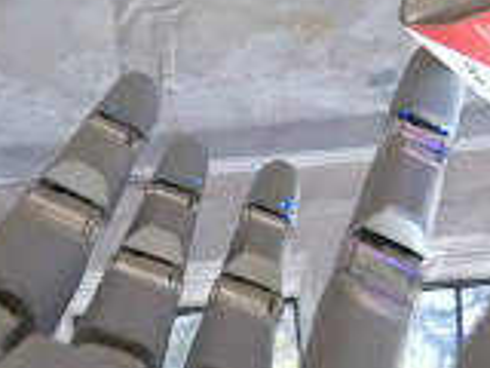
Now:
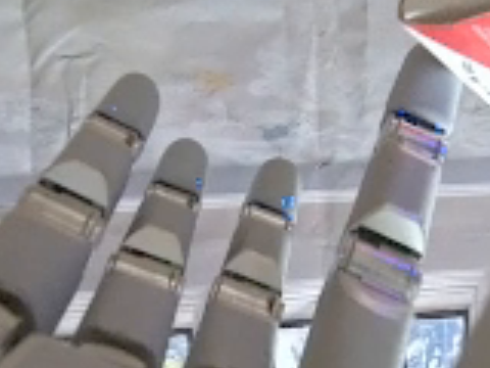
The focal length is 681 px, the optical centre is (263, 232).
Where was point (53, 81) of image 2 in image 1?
[141, 36]
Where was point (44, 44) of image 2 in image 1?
out of view
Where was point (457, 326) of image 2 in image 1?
out of view
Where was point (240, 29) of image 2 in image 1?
out of view
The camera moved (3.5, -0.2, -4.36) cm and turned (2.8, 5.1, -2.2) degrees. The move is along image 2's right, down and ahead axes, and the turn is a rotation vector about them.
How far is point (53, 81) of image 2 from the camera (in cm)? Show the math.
Same point in image 1: (141, 36)
Lens distortion: small, but non-square pixels can throw off triangulation
Depth by eye ≈ 51.3 cm
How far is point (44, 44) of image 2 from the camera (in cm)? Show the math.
Same point in image 1: out of view, so can't triangulate
Depth by eye ≈ 51.0 cm
